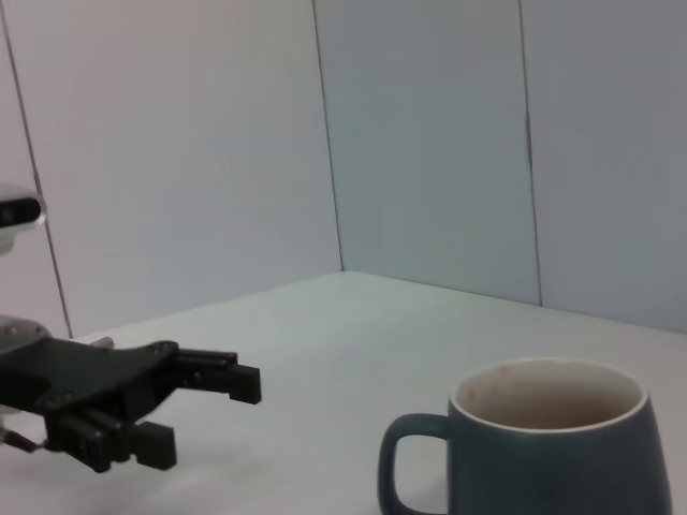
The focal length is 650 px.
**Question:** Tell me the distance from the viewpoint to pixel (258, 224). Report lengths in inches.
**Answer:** 36.8

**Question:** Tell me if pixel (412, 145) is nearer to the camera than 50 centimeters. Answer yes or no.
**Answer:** No.

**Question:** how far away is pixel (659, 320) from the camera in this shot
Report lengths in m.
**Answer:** 0.584

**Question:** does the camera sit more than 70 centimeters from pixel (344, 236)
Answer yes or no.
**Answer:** Yes.

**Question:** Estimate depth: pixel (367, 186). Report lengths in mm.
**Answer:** 922

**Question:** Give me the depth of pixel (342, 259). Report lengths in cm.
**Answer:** 102.0

